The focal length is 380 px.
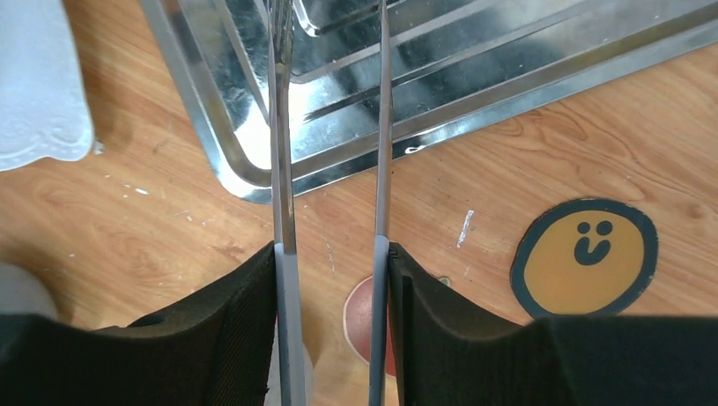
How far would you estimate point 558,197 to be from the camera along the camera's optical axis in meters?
0.236

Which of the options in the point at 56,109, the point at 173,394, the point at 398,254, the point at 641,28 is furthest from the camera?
the point at 56,109

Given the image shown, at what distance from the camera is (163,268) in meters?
0.269

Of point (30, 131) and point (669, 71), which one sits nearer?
point (669, 71)

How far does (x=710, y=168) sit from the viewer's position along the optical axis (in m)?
0.225

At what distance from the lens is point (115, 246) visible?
0.881ft

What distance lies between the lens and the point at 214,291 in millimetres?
94

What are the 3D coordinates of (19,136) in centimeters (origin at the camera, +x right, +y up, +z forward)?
(-22.5, 4.4, 24.4)

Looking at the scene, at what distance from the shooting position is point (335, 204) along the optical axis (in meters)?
0.249

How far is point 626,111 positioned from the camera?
0.222 metres

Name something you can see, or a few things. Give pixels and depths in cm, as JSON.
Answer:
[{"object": "steel tray", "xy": [218, 143], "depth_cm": 23.8}]

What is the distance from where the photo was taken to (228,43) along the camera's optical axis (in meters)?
0.232

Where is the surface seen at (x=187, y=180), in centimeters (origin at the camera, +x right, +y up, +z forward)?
(-11.7, 1.6, 25.4)

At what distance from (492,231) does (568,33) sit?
122mm

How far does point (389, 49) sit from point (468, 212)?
11.1cm

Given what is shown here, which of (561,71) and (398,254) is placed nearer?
(398,254)

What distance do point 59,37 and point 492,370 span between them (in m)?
0.293

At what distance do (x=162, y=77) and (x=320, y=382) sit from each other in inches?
9.36
